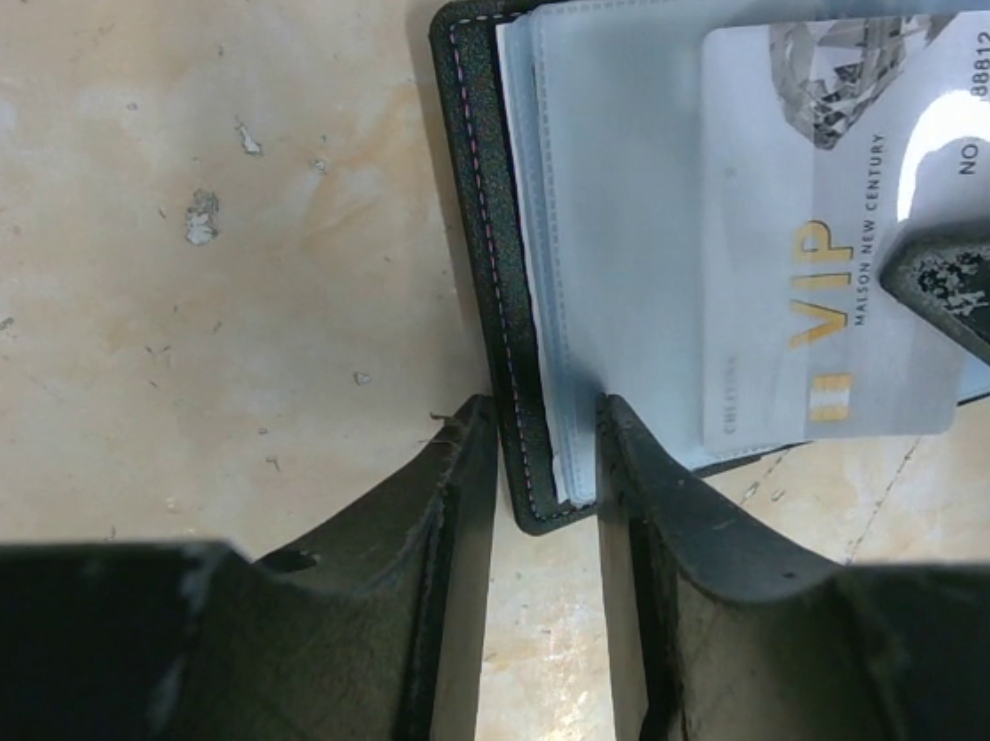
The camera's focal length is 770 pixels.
> left or right to line up w/ the card holder located at (464, 31)?
Left for the card holder located at (464, 31).
> So how far away from us is the card holder located at (464, 31) in this picture?
Estimated at 12.7 centimetres.
